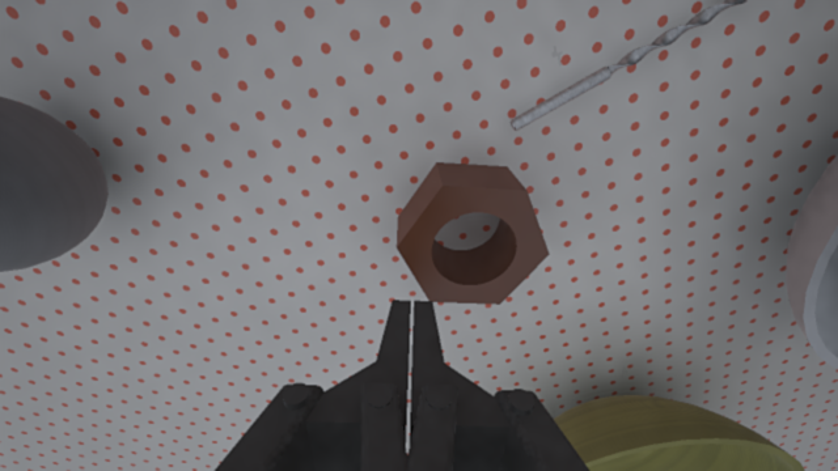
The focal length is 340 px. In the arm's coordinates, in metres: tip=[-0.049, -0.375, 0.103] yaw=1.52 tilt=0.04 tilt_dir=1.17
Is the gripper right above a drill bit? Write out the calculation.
Drill bit: at (623, 62)
Spot straight below the gripper: (410, 259)
Offset right in the image ≈ 0.055 m
Offset up in the image ≈ 0.065 m
Image right, in the arm's axes = (cos(yaw), sin(yaw)) = (cos(1.52), sin(1.52)) = (0.051, 0.999)
Image up, in the arm's axes = (-sin(yaw), cos(yaw)) = (-0.999, 0.051)
Move = offset right × image right + offset up × image up = 0.055 × (0.051, 0.999) + 0.065 × (-0.999, 0.051) = (-0.062, 0.058) m
Target = tip + move = (-0.049, -0.375) + (-0.062, 0.058) = (-0.111, -0.317) m
Length of the move = √((-0.062)² + 0.058²) = 0.085 m
Lined up (within 0.02 m)? 0.085 ≥ 0.02, so no
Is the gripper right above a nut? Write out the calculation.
Nut: at (479, 263)
Spot straight below the gripper: (410, 259)
Offset right in the image ≈ 0.023 m
Offset up in the image ≈ 0.005 m
Image right, in the arm's axes = (cos(yaw), sin(yaw)) = (cos(1.52), sin(1.52)) = (0.051, 0.999)
Image up, in the arm's axes = (-sin(yaw), cos(yaw)) = (-0.999, 0.051)
Move = offset right × image right + offset up × image up = 0.023 × (0.051, 0.999) + 0.005 × (-0.999, 0.051) = (-0.004, 0.023) m
Target = tip + move = (-0.049, -0.375) + (-0.004, 0.023) = (-0.053, -0.352) m
Length of the move = √((-0.004)² + 0.023²) = 0.023 m
Lined up (within 0.02 m)? 0.023 ≥ 0.02, so no
